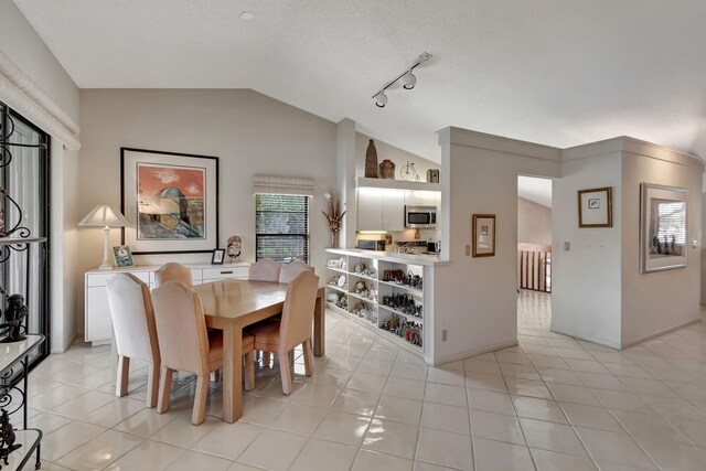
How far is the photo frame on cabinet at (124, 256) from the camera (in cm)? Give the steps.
Opposite edges: (121, 245), (125, 267)
Actual size ~ 27.4 cm
Size in pixels = sqrt((125 - 121)**2 + (267 - 245)**2) = 22 px
Focal length ~ 320 px
Depth = focal length * actual size / size in pixels = 320 * 27.4 / 22 = 398.5 cm
